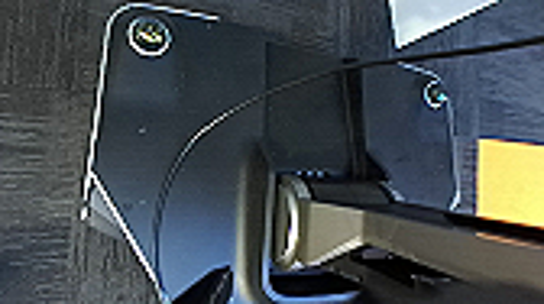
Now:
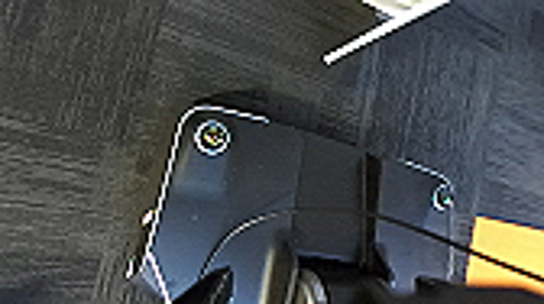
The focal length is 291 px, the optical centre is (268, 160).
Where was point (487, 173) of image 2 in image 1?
[483, 92]
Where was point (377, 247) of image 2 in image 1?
[369, 153]
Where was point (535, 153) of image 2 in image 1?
[532, 66]
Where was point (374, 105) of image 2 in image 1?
[349, 27]
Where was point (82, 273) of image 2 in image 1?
[51, 242]
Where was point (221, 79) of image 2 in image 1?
hidden
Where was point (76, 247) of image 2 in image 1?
[38, 215]
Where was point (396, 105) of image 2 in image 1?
[374, 26]
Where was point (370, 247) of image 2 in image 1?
[361, 154]
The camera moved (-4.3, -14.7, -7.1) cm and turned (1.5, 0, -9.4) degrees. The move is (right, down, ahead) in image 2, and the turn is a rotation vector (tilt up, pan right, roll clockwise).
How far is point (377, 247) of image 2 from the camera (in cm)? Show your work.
In image 1: (369, 153)
Lens distortion: small
With the camera's turn undone = (369, 153) rotated by (-1.5, 0, 9.4) degrees = (368, 177)
Disparity in y = 177 - 247 = -70 px
Pixels from centre = 177 - 160 = 17 px
Depth = (focal length · move down - pixels from centre · move ahead) / disparity = (291 · (-14.7) - 17 · (-7.1)) / (-70) = (-4277.7 - (-120.7)) / (-70) = -4157 / (-70) = 59.4 cm
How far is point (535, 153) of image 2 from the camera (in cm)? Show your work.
In image 1: (532, 66)
Lens distortion: small
With the camera's turn undone = (532, 66) rotated by (-1.5, 0, 9.4) degrees = (542, 118)
Disparity in y = 118 - 153 = -35 px
Pixels from centre = 118 - 160 = -42 px
Depth = (focal length · move down - pixels from centre · move ahead) / disparity = (291 · (-14.7) - (-42) · (-7.1)) / (-35) = (-4277.7 - 298.2) / (-35) = -4575.9 / (-35) = 130.7 cm
